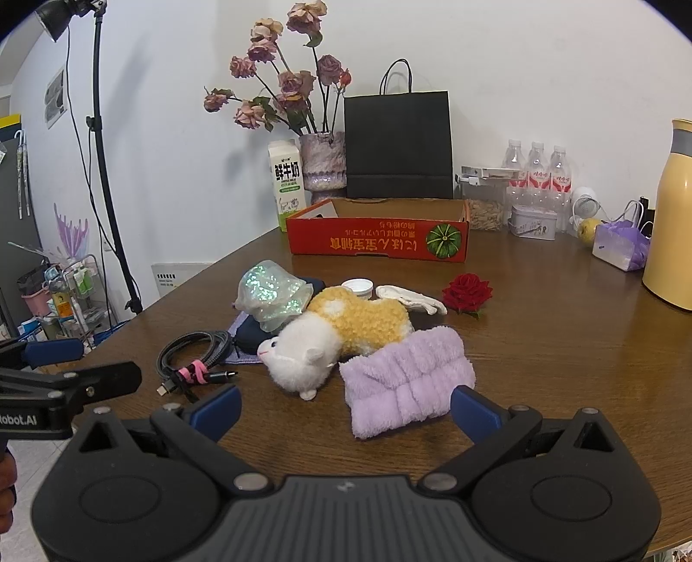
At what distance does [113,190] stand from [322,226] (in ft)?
4.067

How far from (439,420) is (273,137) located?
2.902ft

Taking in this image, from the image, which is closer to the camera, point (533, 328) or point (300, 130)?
point (533, 328)

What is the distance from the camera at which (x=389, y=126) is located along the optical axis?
627 millimetres

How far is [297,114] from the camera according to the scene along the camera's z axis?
66.9 centimetres

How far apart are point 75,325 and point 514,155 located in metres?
2.085

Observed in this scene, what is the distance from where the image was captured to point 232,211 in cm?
97.6

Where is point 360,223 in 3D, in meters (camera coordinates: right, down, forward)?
(0.022, -0.145, 0.516)

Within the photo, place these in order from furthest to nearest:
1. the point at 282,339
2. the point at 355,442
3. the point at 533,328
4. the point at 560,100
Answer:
the point at 560,100, the point at 533,328, the point at 282,339, the point at 355,442

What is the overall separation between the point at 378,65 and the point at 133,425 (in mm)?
881

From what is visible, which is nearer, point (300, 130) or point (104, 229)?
point (300, 130)

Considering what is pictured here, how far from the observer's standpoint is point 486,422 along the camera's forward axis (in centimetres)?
9.6

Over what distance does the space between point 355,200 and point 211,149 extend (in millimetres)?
563

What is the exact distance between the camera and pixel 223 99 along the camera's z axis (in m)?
0.628

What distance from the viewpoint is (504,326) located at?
324 millimetres

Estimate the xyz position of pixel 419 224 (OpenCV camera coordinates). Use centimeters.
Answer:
(11.4, -13.8, 48.5)

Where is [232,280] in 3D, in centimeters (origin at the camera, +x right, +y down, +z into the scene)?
(-19.0, -5.1, 50.6)

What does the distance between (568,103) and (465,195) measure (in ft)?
1.323

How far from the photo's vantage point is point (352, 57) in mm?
643

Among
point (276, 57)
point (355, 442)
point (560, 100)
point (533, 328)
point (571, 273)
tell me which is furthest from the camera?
point (276, 57)

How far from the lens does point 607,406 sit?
19.9cm

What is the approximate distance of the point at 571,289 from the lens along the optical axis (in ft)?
1.286

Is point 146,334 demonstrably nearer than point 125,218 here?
Yes
